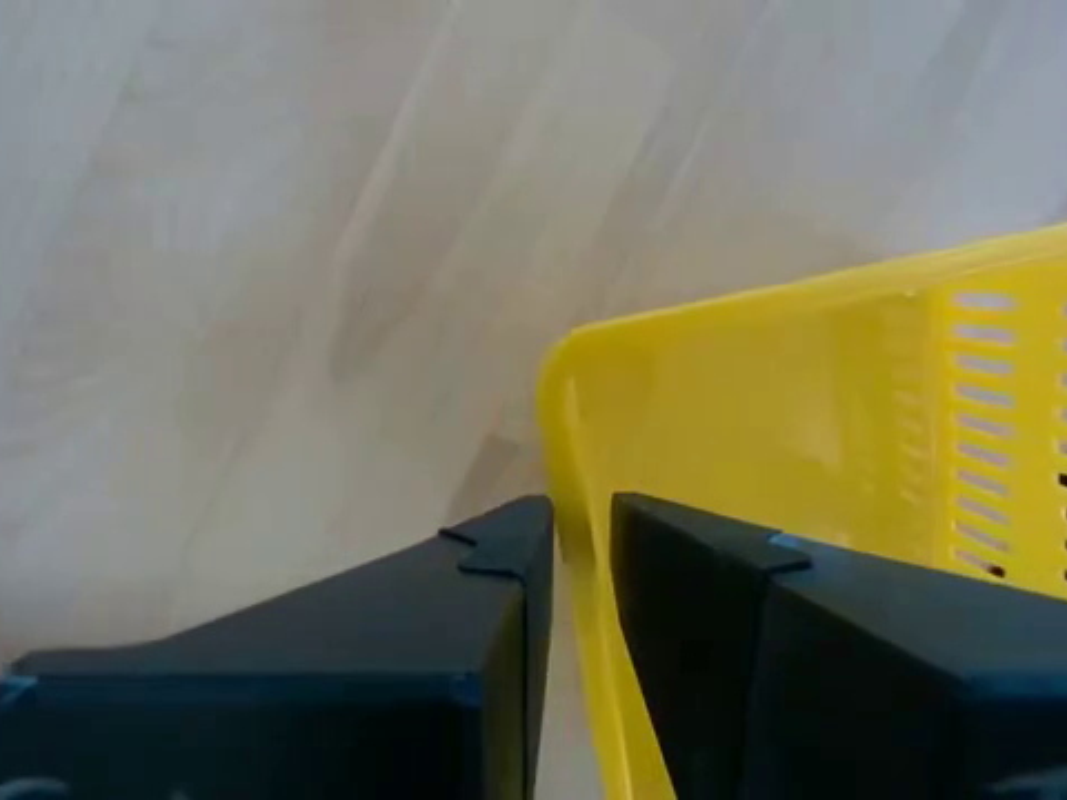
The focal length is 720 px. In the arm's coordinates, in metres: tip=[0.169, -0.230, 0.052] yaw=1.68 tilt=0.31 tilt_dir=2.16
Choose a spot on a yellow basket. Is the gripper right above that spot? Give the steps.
Yellow basket: pixel (936, 410)
Spot straight below the gripper: (463, 422)
Gap right in the picture ≈ 0.133 m
Gap up in the picture ≈ -0.001 m
Picture right, in the arm's axes = (cos(yaw), sin(yaw)) = (cos(1.68), sin(1.68)) = (-0.109, 0.994)
Picture up, in the arm's axes = (-sin(yaw), cos(yaw)) = (-0.994, -0.109)
Move = gap right × picture right + gap up × picture up = 0.133 × (-0.109, 0.994) + (-0.001) × (-0.994, -0.109) = (-0.014, 0.132) m
Target = tip + move = (0.169, -0.230) + (-0.014, 0.132) = (0.155, -0.098) m
Distance to move = √((-0.014)² + 0.132²) = 0.133 m
Lined up (within 0.02 m)? 0.133 ≥ 0.02, so no
